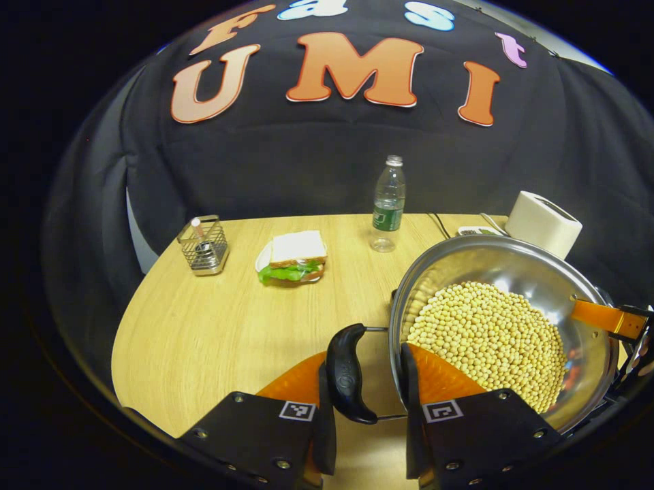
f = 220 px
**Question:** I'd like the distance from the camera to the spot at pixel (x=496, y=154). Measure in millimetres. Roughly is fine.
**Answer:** The spot at pixel (x=496, y=154) sits 493 millimetres from the camera.

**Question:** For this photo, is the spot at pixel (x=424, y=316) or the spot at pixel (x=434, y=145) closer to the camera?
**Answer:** Of the two, the spot at pixel (x=424, y=316) and the spot at pixel (x=434, y=145), the one nearest the camera is the spot at pixel (x=424, y=316).

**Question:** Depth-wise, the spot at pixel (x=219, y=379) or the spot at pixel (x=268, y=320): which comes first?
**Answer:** The spot at pixel (x=219, y=379) and the spot at pixel (x=268, y=320) differ in depth, and the closer of them is the spot at pixel (x=219, y=379).

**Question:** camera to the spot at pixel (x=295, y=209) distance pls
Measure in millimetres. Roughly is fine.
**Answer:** The camera is separated from the spot at pixel (x=295, y=209) by 678 millimetres.

